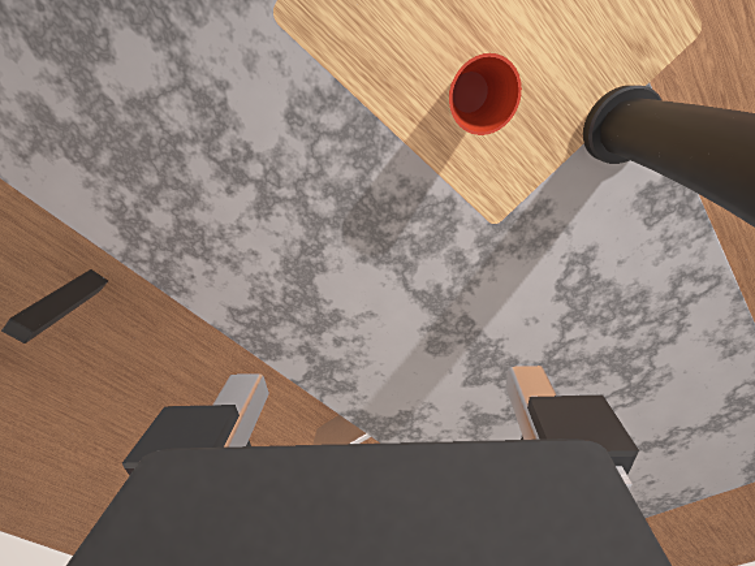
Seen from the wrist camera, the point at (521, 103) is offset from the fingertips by 15.6 cm right.
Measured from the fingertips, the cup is 41.9 cm away.
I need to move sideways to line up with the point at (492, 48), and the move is 11.3 cm right.
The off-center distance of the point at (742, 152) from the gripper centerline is 23.2 cm right.
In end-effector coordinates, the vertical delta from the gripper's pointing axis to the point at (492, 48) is 14.0 cm up.
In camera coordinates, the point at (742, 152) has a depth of 23.1 cm.
